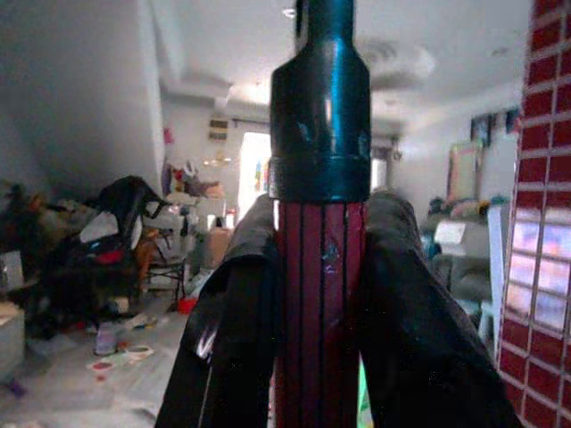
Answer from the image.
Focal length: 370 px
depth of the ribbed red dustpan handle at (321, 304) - 7.4cm
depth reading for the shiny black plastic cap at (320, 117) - 6.8cm
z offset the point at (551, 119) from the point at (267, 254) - 43.9cm
